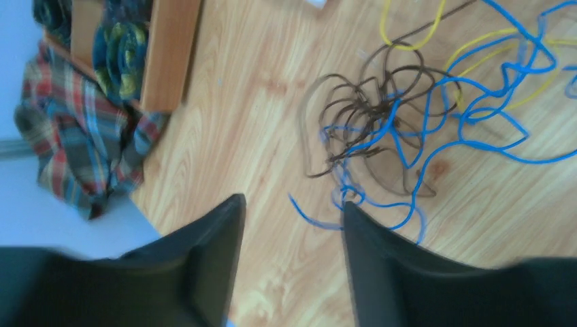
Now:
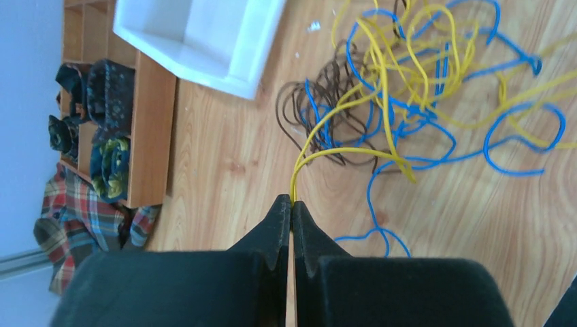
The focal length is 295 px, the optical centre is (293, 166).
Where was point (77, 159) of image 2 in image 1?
[70, 41]
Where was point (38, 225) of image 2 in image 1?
[19, 111]
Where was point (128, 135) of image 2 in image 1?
[146, 23]
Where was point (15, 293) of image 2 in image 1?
[0, 180]
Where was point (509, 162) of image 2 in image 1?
out of view
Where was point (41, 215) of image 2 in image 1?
[22, 100]
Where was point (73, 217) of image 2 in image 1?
[63, 109]
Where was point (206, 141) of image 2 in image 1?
[239, 47]
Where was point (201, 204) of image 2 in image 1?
[222, 119]
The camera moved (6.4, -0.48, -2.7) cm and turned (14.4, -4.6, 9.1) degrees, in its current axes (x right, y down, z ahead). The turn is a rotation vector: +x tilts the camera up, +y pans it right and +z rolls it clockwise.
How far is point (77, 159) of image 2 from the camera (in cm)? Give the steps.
In image 1: (70, 41)
Lens distortion: small
Without the rotation = (70, 41) rotated by (-14.4, 4.6, -9.1) degrees = (106, 156)
Disparity in x = 106 - 77 = 29 px
Pixels from centre = 106 - 293 = -187 px
Depth = (focal length · move right - pixels from centre · move ahead) / disparity = (295 · 6.4 - (-187) · (-2.7)) / 29 = (1888 - 504.9) / 29 = 1383.1 / 29 = 47.7 cm
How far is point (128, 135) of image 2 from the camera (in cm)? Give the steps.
In image 1: (146, 23)
Lens distortion: small
Without the rotation = (146, 23) rotated by (-14.4, 4.6, -9.1) degrees = (171, 129)
Disparity in x = 171 - 128 = 43 px
Pixels from centre = 171 - 293 = -122 px
Depth = (focal length · move right - pixels from centre · move ahead) / disparity = (295 · 6.4 - (-122) · (-2.7)) / 43 = (1888 - 329.4) / 43 = 1558.6 / 43 = 36.2 cm
